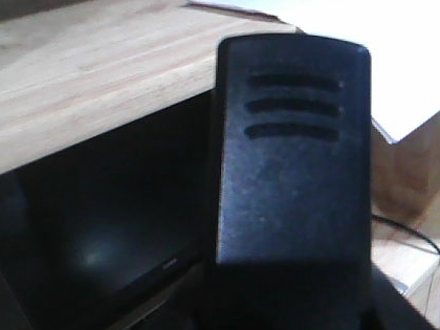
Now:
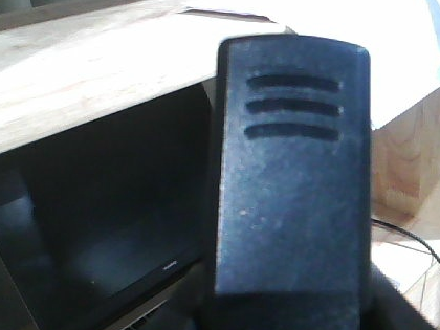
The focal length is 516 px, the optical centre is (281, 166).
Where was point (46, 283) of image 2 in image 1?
[41, 284]
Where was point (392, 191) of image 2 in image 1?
[398, 186]
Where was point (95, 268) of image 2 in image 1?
[92, 268]
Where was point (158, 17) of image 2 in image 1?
[158, 11]
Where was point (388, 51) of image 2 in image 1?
[406, 54]
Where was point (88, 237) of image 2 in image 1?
[84, 236]
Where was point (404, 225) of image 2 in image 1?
[411, 223]
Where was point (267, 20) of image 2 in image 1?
[276, 20]
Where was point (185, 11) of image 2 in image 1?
[187, 4]
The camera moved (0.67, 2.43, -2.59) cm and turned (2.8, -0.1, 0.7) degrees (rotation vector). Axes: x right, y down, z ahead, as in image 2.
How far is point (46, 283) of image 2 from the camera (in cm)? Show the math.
Match in image 1: (41, 284)
Lens distortion: small
Corrected for the turn = (41, 284) rotated by (-2.8, 0.1, -0.7) degrees = (41, 314)
Parallax in y = 314 - 283 = 31 px
Pixels from centre = 314 - 166 = 148 px
Depth = (focal length · move down - pixels from centre · move ahead) / parallax = (516 · 2.43 - 148 · (-2.59)) / 31 = (1253.88 - (-383.32)) / 31 = 1637.2 / 31 = 52.8 cm
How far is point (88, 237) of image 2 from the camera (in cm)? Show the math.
Match in image 1: (84, 236)
Lens distortion: small
Corrected for the turn = (84, 236) rotated by (-2.8, 0.1, -0.7) degrees = (84, 264)
Parallax in y = 264 - 237 = 27 px
Pixels from centre = 264 - 166 = 98 px
Depth = (focal length · move down - pixels from centre · move ahead) / parallax = (516 · 2.43 - 98 · (-2.59)) / 27 = (1253.88 - (-253.82)) / 27 = 1507.7 / 27 = 55.8 cm
